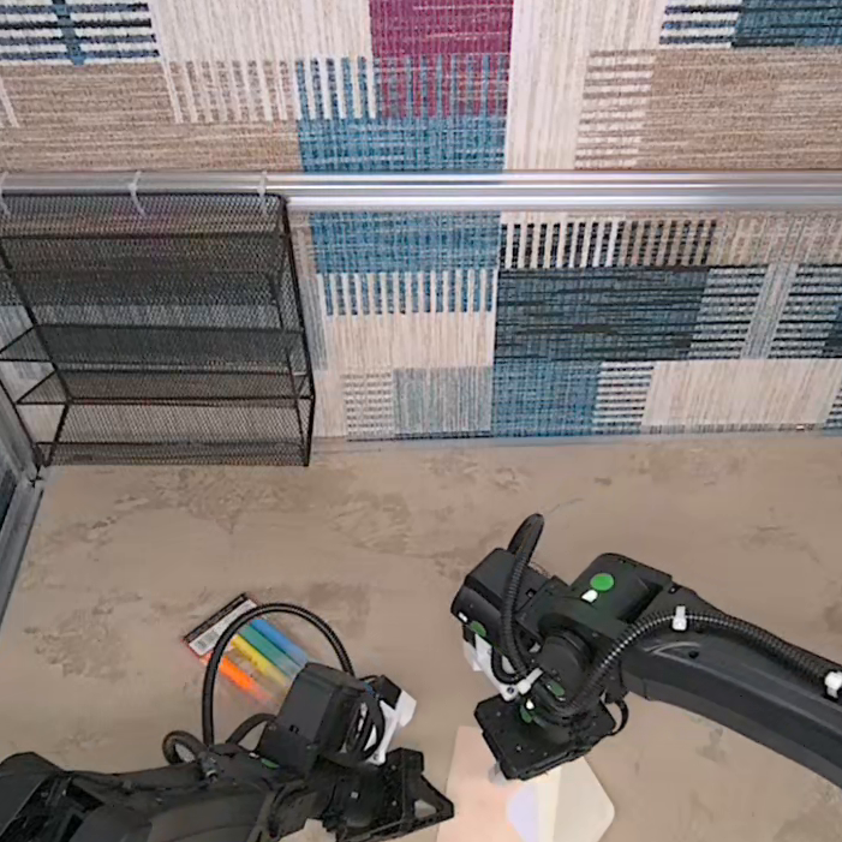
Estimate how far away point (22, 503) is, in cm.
123.5
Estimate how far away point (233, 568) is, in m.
1.117
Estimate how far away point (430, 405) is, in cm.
121.6
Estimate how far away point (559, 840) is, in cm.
88.8
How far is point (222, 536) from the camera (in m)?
1.137
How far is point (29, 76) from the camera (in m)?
0.872
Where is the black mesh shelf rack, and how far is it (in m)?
(123, 328), 1.112 m
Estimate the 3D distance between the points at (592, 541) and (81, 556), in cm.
63.2
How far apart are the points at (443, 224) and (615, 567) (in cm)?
56.8
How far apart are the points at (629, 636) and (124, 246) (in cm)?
76.7
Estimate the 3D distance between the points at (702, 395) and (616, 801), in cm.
58.5
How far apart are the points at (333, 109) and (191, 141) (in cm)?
14.9
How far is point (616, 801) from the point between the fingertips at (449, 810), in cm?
16.2
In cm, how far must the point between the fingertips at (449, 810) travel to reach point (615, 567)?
38.4
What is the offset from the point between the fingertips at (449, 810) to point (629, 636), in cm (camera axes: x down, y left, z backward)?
-20.5, -10.5, 32.0
